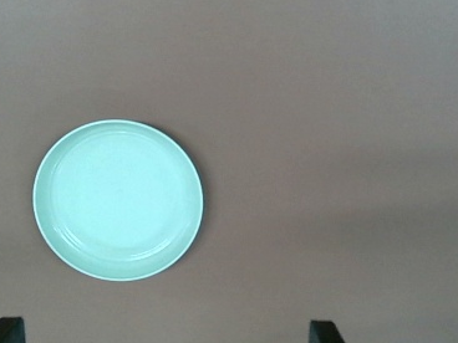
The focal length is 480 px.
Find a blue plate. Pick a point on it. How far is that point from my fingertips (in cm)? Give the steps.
Where the fingertips would meet: at (171, 331), depth: about 16.4 cm
Blue plate: at (118, 194), depth: about 58.3 cm
Ahead = object depth - fingertip depth = 58.3 - 16.4 = 41.9 cm
Right of the fingertips: about -9.1 cm
Down from the fingertips: about -1.3 cm
Distance = sqrt(ahead^2 + right^2 + down^2) = sqrt(41.9^2 + (-9.1)^2 + (-1.3)^2) = 42.9 cm
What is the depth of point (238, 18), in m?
0.544
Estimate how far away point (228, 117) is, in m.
0.568
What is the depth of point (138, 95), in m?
0.563
